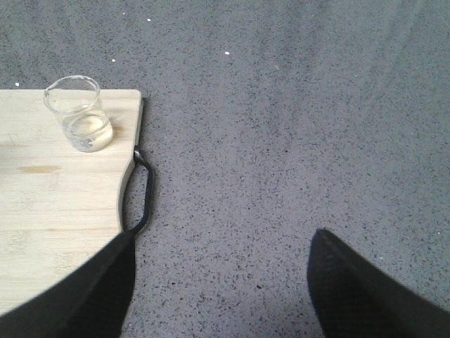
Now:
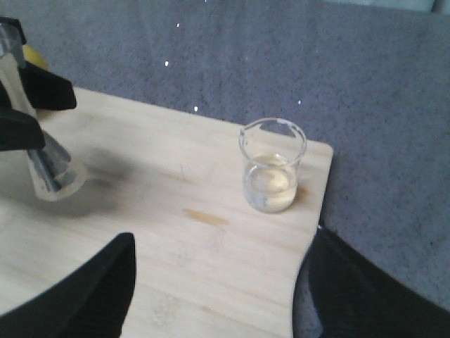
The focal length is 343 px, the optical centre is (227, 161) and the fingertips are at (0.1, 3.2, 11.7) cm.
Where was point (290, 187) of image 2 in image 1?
[103, 126]
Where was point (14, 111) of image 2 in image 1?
out of view
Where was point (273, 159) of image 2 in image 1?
[83, 110]
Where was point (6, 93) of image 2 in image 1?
out of view
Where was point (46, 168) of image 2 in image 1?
out of view
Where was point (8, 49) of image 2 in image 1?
out of view
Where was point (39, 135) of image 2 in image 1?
out of view
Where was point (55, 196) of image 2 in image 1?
out of view
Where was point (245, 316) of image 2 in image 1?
[83, 224]
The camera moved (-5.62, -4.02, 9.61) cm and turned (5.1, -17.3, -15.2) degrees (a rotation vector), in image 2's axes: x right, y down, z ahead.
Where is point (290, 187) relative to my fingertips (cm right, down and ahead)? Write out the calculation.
In image 1: (103, 126)
Lens distortion: small
Corrected for the turn = (103, 126) rotated by (-5.1, 17.3, 15.2) degrees = (220, 142)
Shift in x = 220 - 290 = -70 px
Pixels from centre = 220 - 227 = -7 px
Depth = (focal length × move right - pixels from centre × move ahead) / shift = (343 × (-5.62) - (-7) × 9.61) / (-70) = (-1927.66 - (-67.27)) / (-70) = -1860.39 / (-70) = 26.6 cm
Right of the camera = (x - centre x) × depth / focal length = (290 - 227) × 26.6 / 343 = 4.9 cm
Down from the camera = (y - centre y) × depth / focal length = (187 - 161) × 26.6 / 343 = 2.0 cm
From the fingertips = (right, down, depth) - fingertips = (4.9, 2.0, 26.6) - (0.1, 3.2, 11.7) = (4.8, -1.2, 14.9) cm
Between the fingers? no
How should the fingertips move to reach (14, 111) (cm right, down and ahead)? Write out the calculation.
In image 1: out of view, so can't triangulate
Estimated depth ≈ 19.0 cm
Right of the camera = (x - centre x) × depth / focal length = (14 - 227) × 19.0 / 343 = -11.8 cm
Down from the camera = (y - centre y) × depth / focal length = (111 - 161) × 19.0 / 343 = -2.8 cm
From the fingertips = (right, down, depth) - fingertips = (-11.8, -2.8, 19.0) - (0.1, 3.2, 11.7) = (-11.9, -6.0, 7.3) cm
Between the fingers? no
